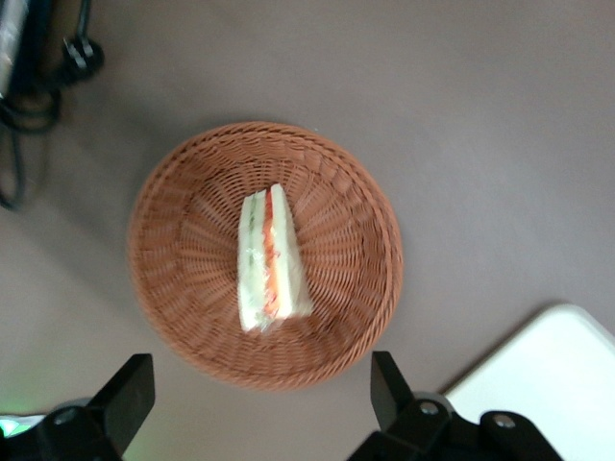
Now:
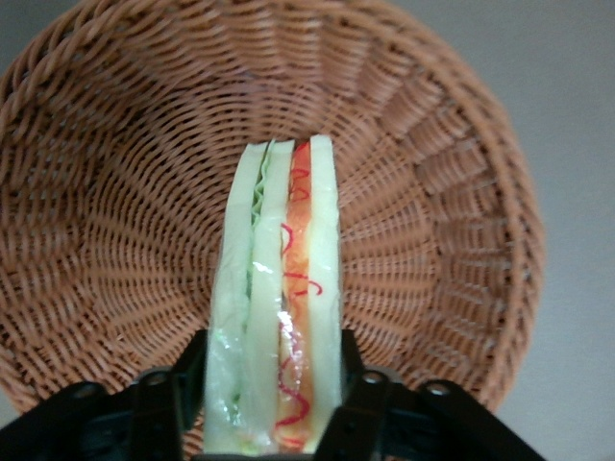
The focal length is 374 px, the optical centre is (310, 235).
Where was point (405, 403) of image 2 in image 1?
on the gripper
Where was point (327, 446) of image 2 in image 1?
on the gripper
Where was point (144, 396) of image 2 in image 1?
on the gripper
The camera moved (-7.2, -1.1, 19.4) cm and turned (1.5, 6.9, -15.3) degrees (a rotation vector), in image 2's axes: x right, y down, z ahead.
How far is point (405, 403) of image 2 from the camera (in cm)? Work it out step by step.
Same point in image 1: it moves with the camera, so can't triangulate
Estimated depth: about 10.8 cm
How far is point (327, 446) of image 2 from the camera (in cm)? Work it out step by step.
Same point in image 1: it moves with the camera, so can't triangulate
Estimated depth: about 8.4 cm
